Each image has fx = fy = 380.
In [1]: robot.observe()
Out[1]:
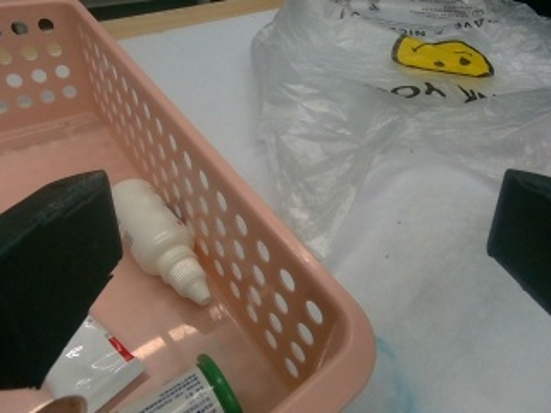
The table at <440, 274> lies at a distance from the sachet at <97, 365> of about 0.190 metres.
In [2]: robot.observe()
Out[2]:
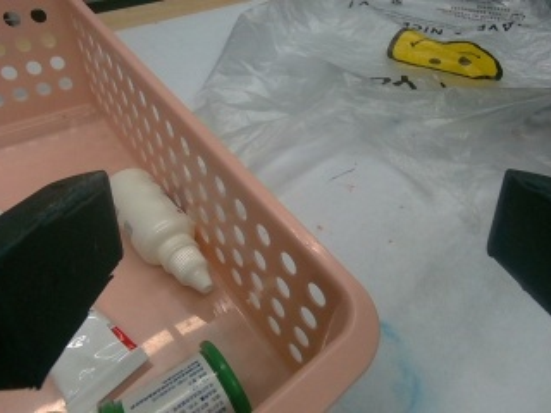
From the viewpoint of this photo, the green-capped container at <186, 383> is 0.133 metres away.
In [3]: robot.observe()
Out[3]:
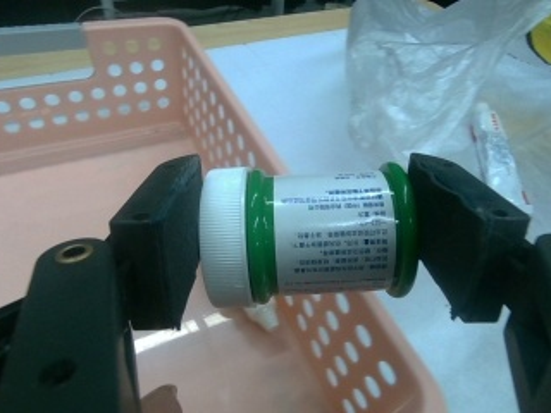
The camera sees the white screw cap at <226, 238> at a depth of 0.087 metres.
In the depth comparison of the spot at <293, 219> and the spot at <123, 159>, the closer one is the spot at <293, 219>.
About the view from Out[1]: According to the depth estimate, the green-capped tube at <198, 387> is 0.136 metres from the camera.
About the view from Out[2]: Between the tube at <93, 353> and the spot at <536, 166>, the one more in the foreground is the tube at <93, 353>.
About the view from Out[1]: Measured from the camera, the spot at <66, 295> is 0.066 metres away.
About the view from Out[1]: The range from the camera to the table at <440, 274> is 0.225 metres.
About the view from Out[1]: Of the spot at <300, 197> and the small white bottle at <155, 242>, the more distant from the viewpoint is the spot at <300, 197>.
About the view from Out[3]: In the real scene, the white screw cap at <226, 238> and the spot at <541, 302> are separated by 0.062 metres, point to point.
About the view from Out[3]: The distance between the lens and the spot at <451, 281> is 0.080 metres.
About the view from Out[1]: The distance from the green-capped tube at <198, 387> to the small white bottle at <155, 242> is 0.077 metres.
